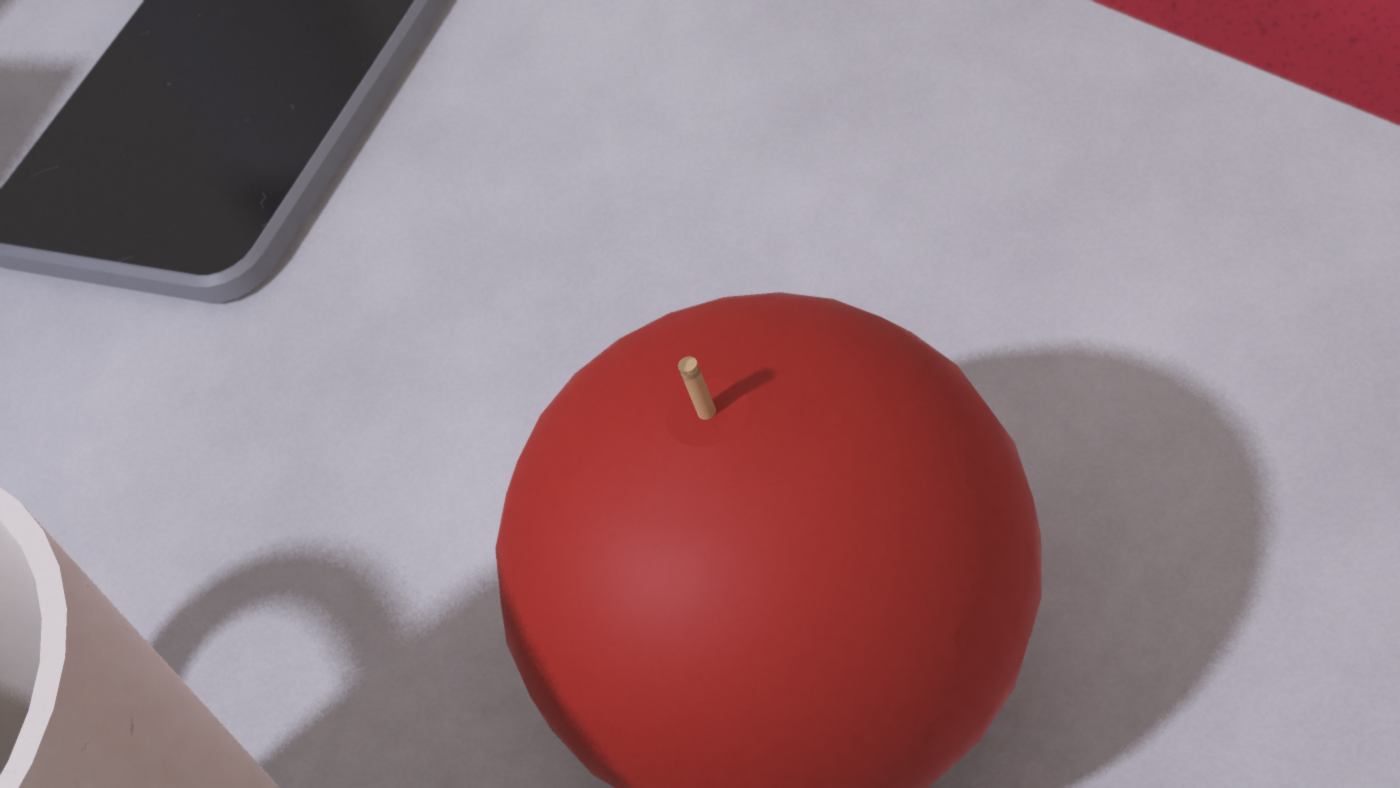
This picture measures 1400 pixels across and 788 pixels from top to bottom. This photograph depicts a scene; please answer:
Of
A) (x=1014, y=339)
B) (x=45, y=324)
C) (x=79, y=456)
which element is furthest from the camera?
(x=45, y=324)

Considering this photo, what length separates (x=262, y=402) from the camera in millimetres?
379

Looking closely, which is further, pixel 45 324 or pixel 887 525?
pixel 45 324

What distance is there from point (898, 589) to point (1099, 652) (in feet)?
0.22

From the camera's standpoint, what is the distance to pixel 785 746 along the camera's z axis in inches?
9.76

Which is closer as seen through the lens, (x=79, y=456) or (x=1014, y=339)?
(x=1014, y=339)

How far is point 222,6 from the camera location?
1.479 ft

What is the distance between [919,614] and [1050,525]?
7.6 cm

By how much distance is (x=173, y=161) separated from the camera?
0.42 m

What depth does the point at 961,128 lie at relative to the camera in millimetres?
377

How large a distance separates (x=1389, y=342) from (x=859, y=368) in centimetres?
11.3

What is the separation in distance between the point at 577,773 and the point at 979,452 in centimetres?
9.3

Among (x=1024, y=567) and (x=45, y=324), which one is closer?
(x=1024, y=567)

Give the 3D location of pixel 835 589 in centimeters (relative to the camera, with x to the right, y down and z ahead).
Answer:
(1.7, 2.5, 24.3)

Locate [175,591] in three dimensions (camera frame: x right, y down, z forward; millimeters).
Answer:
(-97, 36, 354)

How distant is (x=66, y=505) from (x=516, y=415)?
0.302 feet

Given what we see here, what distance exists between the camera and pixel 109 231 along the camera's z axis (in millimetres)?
410

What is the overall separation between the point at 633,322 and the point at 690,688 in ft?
0.43

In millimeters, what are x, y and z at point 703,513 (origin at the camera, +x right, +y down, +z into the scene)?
(0, 15, 246)

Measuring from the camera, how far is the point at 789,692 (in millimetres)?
244

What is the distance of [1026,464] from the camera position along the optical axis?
324 millimetres

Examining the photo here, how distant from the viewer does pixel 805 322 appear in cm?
26.5

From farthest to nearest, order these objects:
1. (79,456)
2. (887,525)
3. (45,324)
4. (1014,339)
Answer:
(45,324)
(79,456)
(1014,339)
(887,525)
